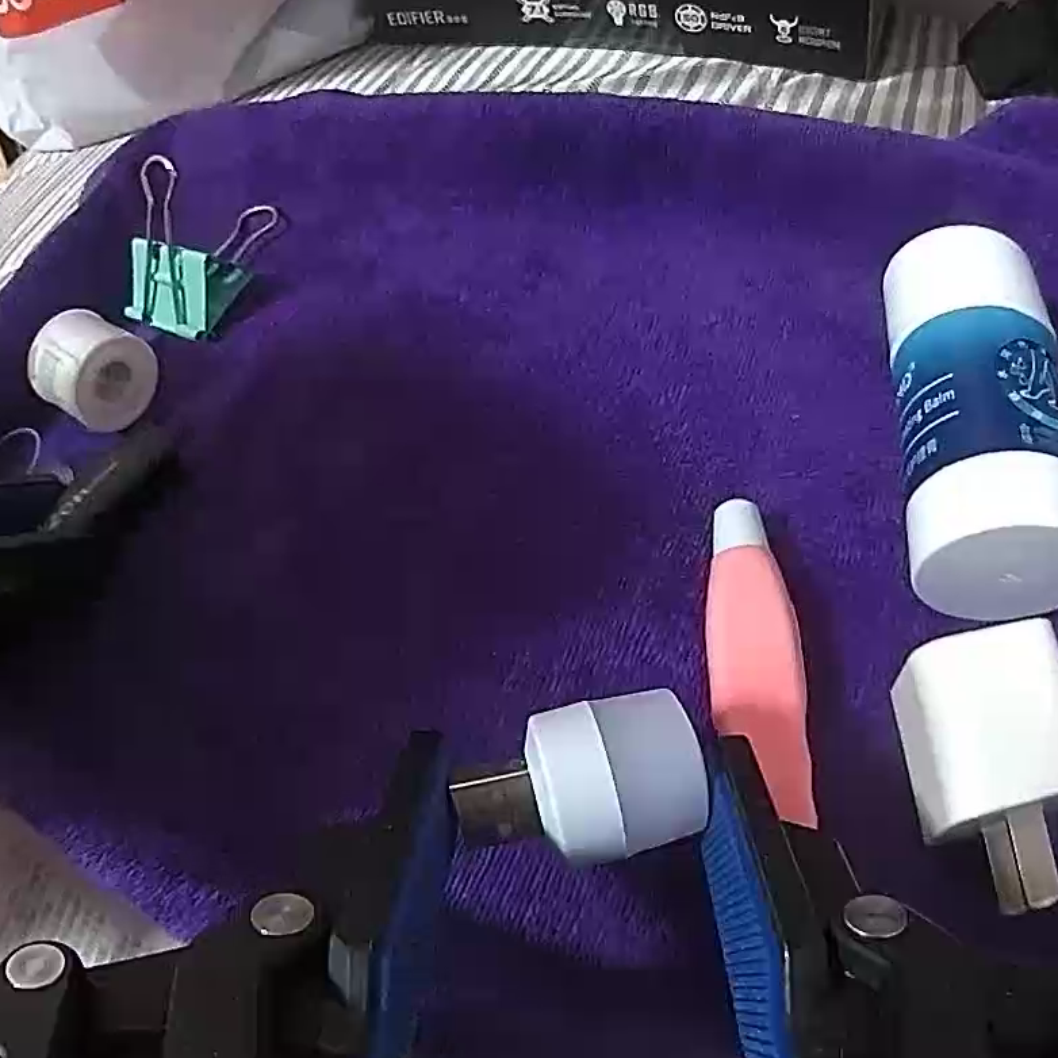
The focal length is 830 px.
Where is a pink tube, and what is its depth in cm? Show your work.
Position in the image: (754, 648)
Endpoints: (708, 668), (802, 660)
Apparent size = √((802 − 708)² + (668 − 660)²) = 94 px
Real size ≈ 1.6 cm
Depth = focal length × real size / apparent size = 830 × 1.6 / 94 = 14.1 cm
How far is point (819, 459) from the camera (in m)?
0.168
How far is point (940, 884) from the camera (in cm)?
12.3
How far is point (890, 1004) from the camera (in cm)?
6.5
